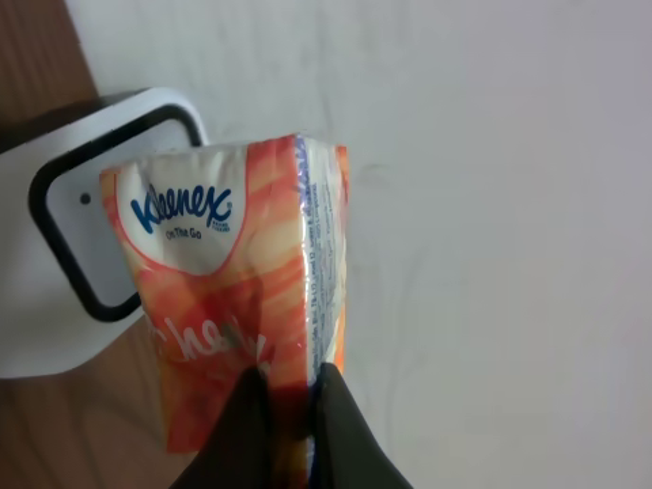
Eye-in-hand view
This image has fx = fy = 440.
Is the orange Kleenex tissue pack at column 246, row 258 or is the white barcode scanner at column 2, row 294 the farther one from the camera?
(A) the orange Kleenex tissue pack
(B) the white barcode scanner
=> B
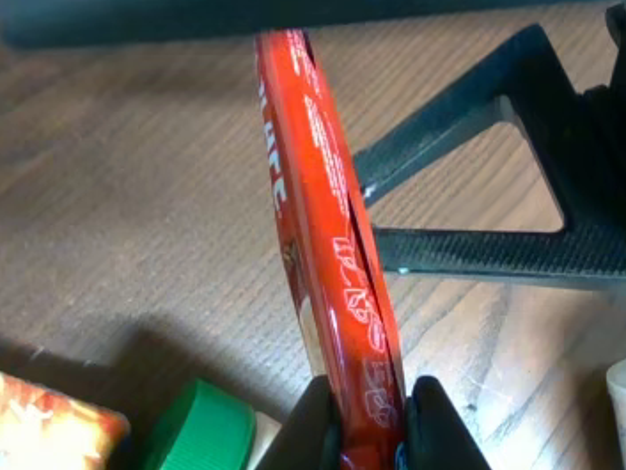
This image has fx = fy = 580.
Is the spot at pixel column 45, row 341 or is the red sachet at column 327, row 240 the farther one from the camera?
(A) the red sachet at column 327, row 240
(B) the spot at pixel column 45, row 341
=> B
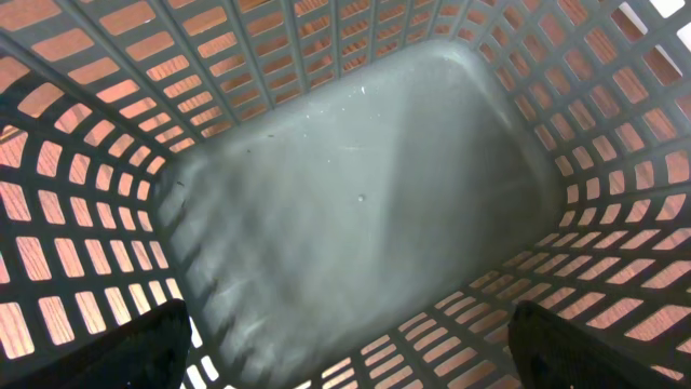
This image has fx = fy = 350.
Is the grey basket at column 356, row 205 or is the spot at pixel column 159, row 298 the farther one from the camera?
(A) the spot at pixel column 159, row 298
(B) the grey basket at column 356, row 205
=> B
